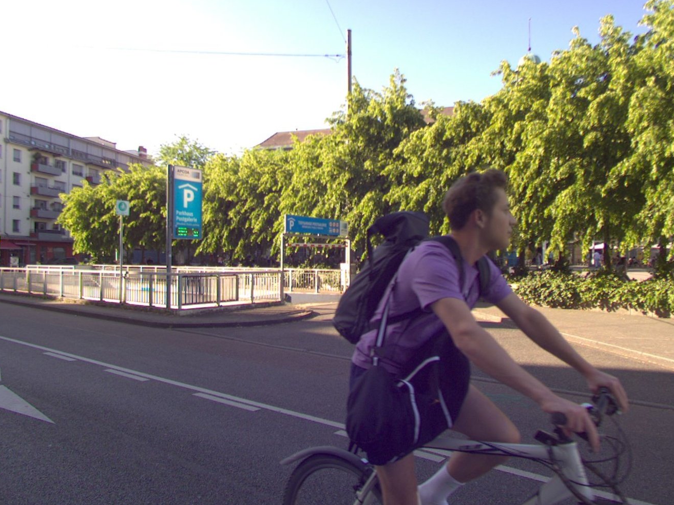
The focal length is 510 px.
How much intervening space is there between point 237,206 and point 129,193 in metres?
10.2

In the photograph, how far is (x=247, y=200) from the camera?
2828cm

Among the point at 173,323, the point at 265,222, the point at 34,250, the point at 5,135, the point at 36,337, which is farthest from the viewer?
the point at 34,250

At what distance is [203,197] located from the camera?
14.8 m

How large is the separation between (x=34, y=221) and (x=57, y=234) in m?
3.21

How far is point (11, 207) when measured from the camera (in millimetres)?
58707

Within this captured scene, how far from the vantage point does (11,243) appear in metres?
58.3

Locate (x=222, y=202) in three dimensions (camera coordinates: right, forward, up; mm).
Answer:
(-6589, 28890, 2815)

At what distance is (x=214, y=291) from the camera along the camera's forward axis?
551 inches

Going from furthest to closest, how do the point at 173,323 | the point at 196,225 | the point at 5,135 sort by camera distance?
1. the point at 5,135
2. the point at 196,225
3. the point at 173,323

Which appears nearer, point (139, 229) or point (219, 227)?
point (219, 227)

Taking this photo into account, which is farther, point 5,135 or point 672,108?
point 5,135

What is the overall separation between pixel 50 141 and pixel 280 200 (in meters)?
53.0

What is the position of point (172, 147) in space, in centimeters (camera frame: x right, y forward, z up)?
(-1830, 5563, 1130)

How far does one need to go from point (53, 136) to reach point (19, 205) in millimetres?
10789

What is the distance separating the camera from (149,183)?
32.4 meters

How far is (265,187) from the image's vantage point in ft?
86.9

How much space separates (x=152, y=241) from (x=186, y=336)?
78.1ft

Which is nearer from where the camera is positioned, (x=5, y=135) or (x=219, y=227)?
(x=219, y=227)

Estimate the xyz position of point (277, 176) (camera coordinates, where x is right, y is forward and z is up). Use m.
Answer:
(-3.16, 26.74, 3.89)

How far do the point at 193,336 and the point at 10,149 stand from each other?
61.3 m

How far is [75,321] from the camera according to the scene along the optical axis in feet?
43.6

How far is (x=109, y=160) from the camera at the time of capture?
7660 cm
